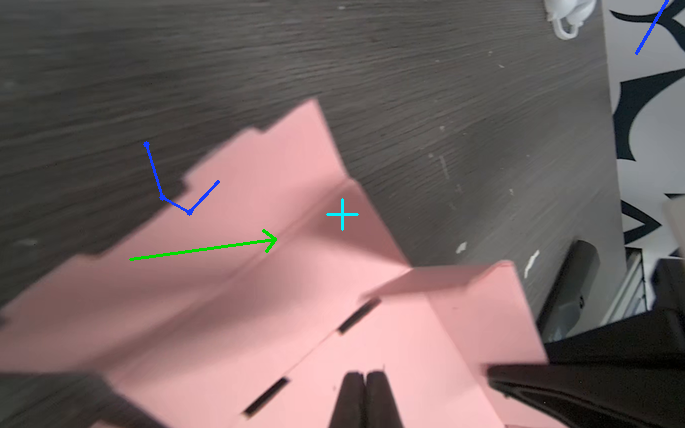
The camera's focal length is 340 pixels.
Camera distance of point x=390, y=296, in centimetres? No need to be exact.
roughly 14cm
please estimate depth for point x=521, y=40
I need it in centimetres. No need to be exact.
roughly 28cm
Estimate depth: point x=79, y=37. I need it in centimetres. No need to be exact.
roughly 11cm
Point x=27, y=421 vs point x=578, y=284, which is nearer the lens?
point x=27, y=421
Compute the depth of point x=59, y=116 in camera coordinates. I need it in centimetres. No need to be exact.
roughly 11cm
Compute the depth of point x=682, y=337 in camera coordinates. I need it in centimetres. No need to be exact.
roughly 12cm
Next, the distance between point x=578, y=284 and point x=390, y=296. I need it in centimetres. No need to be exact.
roughly 29cm
